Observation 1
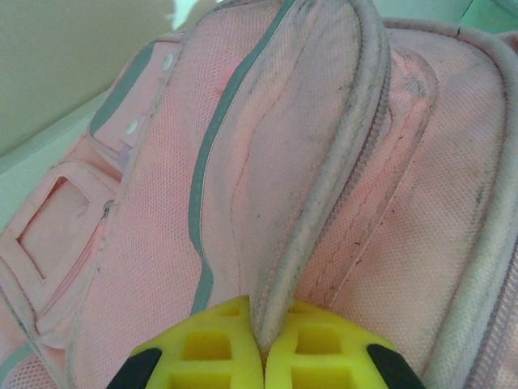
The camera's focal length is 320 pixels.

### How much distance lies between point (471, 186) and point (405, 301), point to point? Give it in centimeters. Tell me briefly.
Around 3.2 centimetres.

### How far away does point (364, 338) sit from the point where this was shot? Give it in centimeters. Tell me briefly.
About 6.6 centimetres.

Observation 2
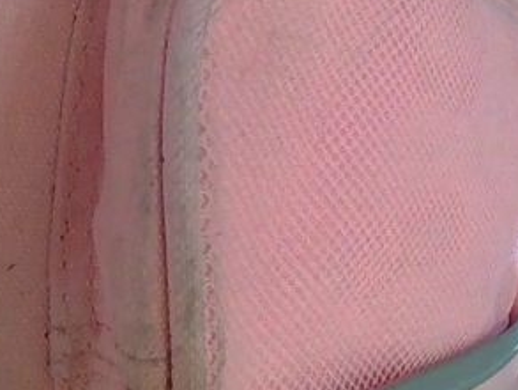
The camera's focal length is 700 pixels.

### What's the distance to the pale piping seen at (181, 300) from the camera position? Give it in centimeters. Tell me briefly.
Approximately 8.8 centimetres.

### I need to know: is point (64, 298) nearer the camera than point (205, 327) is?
No.

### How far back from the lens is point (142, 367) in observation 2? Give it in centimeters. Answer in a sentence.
That's 8.9 centimetres.

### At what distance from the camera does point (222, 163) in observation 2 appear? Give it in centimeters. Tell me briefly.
9.3 centimetres or so.

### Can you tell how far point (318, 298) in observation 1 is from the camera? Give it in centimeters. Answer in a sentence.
The depth is 8.5 centimetres.

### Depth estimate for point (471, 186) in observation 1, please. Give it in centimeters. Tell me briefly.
Roughly 7.6 centimetres.

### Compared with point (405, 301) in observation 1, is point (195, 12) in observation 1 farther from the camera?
Yes.

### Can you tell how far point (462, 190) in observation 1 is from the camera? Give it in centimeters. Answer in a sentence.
I'd say 7.7 centimetres.

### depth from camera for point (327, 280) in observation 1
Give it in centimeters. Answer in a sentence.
The camera is 8.5 centimetres from point (327, 280) in observation 1.

